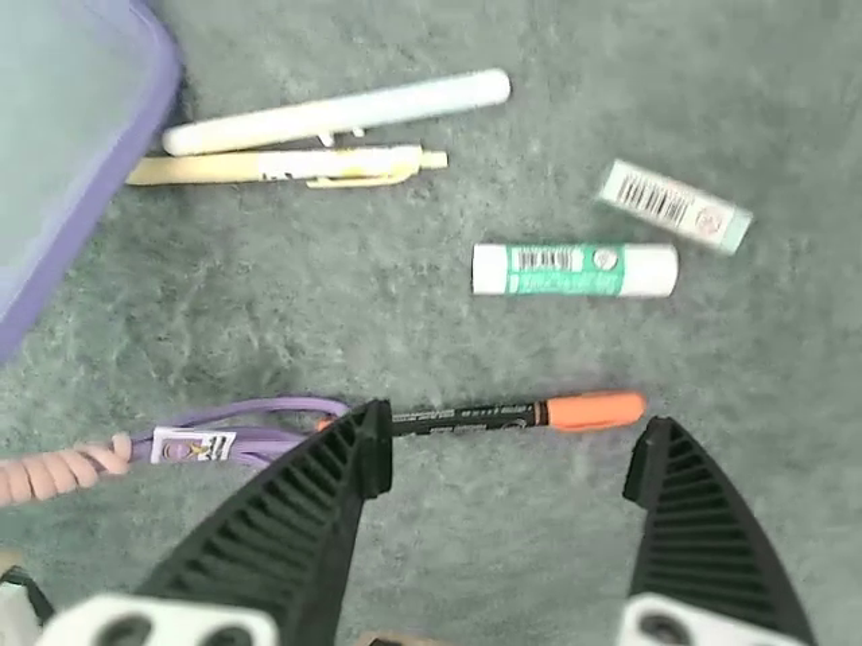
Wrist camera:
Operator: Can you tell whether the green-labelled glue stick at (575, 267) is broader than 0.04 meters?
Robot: No.
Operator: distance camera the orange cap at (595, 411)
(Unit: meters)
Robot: 0.257 meters.
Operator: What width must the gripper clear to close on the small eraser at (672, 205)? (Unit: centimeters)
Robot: 1.9 centimeters.
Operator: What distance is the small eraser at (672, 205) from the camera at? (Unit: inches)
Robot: 9.6 inches.
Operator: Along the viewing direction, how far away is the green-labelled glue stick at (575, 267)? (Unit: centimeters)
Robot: 24.3 centimeters.
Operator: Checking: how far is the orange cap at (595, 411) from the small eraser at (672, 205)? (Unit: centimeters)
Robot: 9.0 centimeters.
